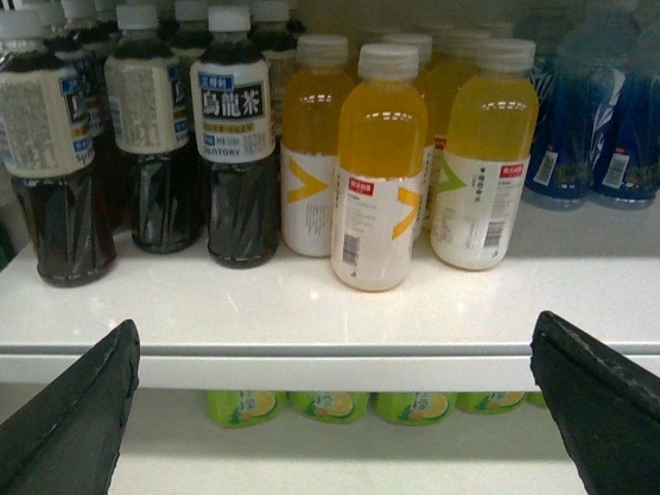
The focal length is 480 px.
[request] What's the left-right separation from the fingertips to the white shelf board located at x=278, y=324?
[reply] 2.0cm left.
[request] How far ahead of the fingertips is the white shelf board located at x=278, y=324, measured along the gripper's pointing direction?
[reply] 19.7cm.
